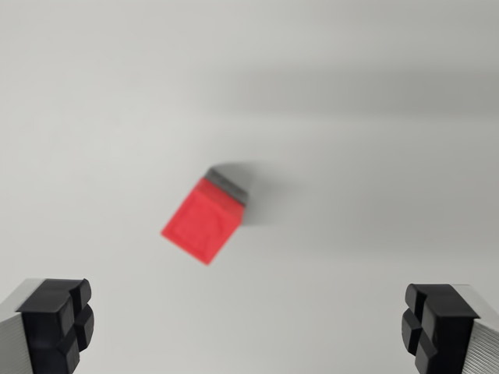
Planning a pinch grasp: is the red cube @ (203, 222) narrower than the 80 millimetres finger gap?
Yes.
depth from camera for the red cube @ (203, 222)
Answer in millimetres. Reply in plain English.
Measured from the camera, the red cube @ (203, 222) is 360 millimetres away.
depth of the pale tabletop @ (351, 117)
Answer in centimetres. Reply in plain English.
In this image, the depth of the pale tabletop @ (351, 117) is roughly 44.2 centimetres.
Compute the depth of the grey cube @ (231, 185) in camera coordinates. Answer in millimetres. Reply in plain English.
The grey cube @ (231, 185) has a depth from the camera of 448 millimetres.
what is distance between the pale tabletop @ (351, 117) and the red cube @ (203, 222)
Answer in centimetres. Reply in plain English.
The distance of the pale tabletop @ (351, 117) from the red cube @ (203, 222) is about 20.7 centimetres.
